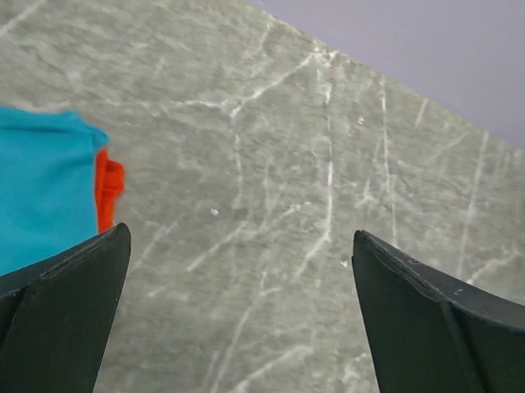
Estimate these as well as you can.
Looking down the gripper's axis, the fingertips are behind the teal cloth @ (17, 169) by 86 millimetres.
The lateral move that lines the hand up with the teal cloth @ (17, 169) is 150 millimetres to the left.
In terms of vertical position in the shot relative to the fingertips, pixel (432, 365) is further down.
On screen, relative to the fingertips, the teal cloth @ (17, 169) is higher.
